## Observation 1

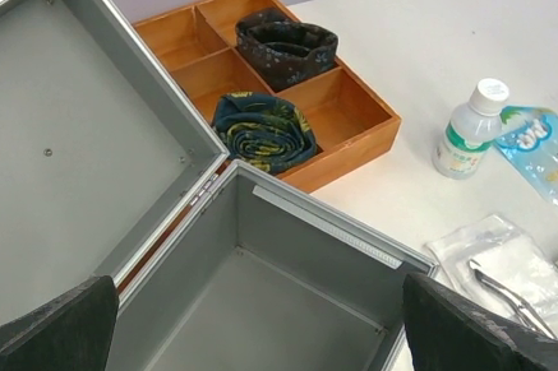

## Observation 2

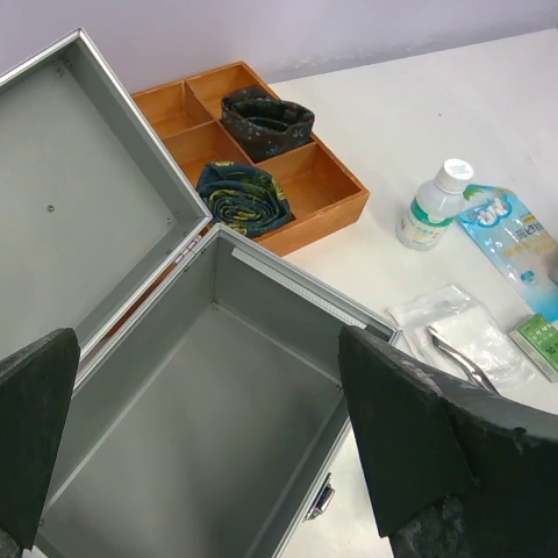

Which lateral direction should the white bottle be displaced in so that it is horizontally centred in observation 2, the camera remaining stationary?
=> left
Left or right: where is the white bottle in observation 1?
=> right
